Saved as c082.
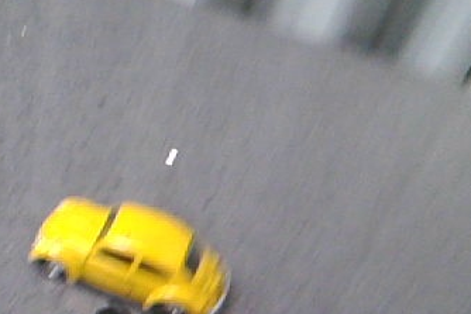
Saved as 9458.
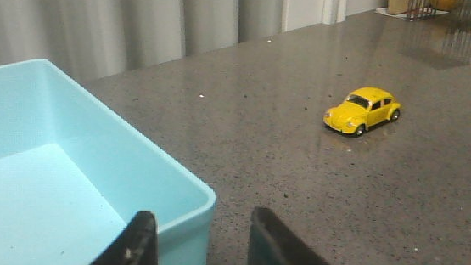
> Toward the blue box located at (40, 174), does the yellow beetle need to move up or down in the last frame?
down
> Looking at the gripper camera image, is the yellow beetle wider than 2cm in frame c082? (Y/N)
Y
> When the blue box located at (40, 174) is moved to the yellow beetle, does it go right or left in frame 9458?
right
